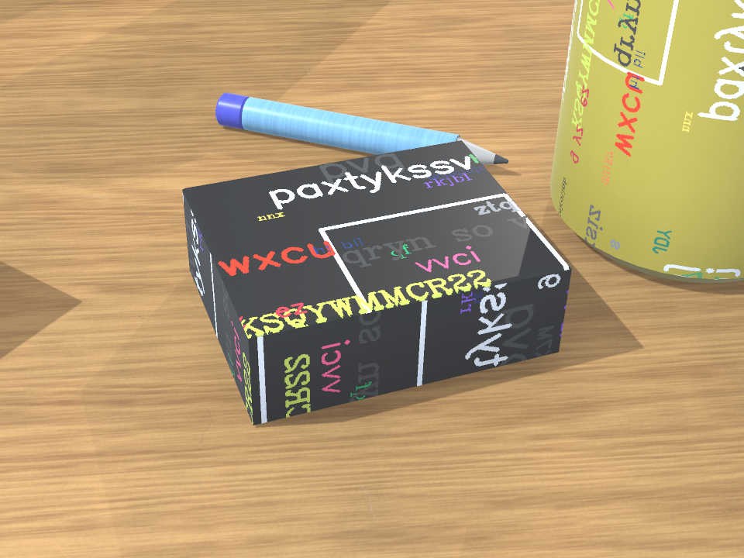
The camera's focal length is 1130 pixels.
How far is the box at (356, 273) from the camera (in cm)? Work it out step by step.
True size ≈ 9.2 cm
Edges: (206, 309), (539, 230)
Size in the image = √((539 − 206)² + (309 − 230)²) = 342 px
Depth = focal length × true size ÷ size in the image = 1130 × 9.2 ÷ 342 = 30.4 cm
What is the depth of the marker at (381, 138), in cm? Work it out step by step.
True size ≈ 10.3 cm
Edges: (216, 108), (508, 161)
Size in the image = √((508 − 216)² + (161 − 108)²) = 297 px
Depth = focal length × true size ÷ size in the image = 1130 × 10.3 ÷ 297 = 39.2 cm
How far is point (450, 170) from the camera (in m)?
0.32
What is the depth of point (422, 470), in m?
0.27
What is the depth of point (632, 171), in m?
0.32
